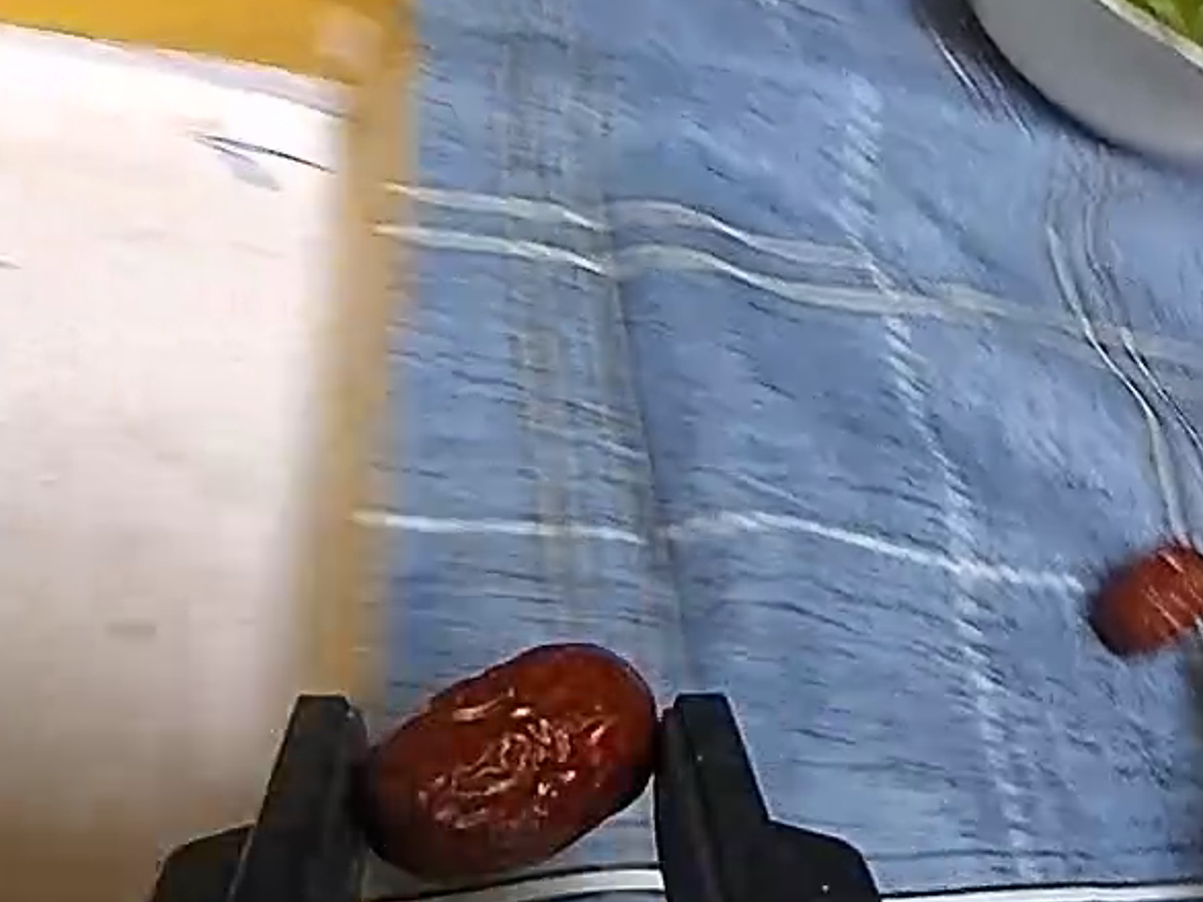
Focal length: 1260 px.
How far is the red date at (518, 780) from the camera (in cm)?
12.5
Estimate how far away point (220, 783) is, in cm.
17.1
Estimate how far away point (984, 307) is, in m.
0.29
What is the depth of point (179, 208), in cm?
24.1
